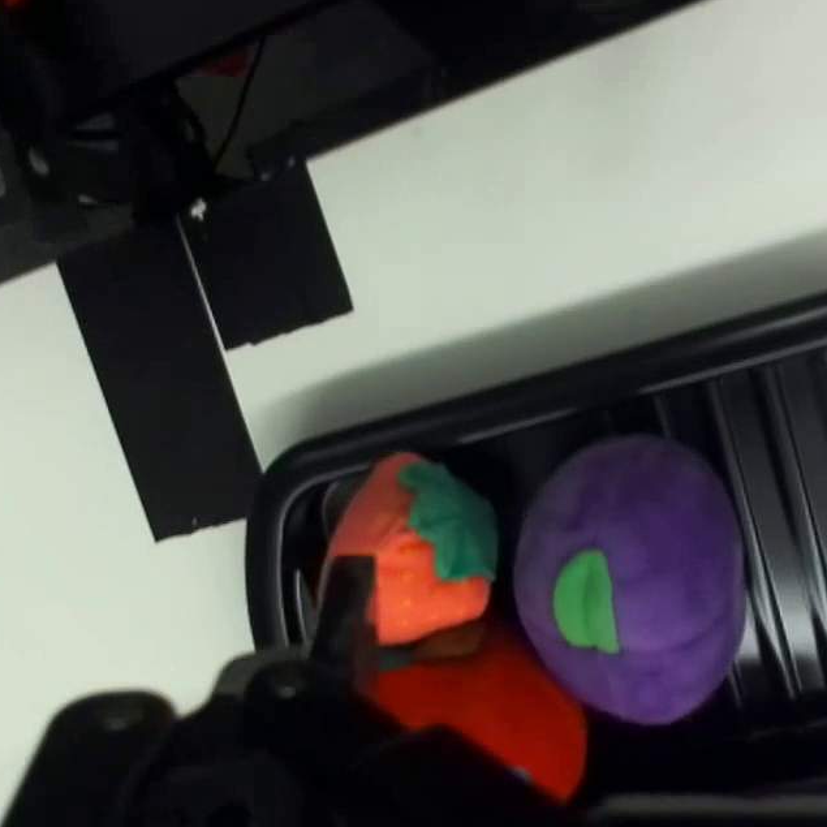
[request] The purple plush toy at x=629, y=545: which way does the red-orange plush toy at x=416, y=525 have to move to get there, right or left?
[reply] Right.
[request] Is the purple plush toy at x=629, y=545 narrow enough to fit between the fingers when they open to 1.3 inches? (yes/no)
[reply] No.
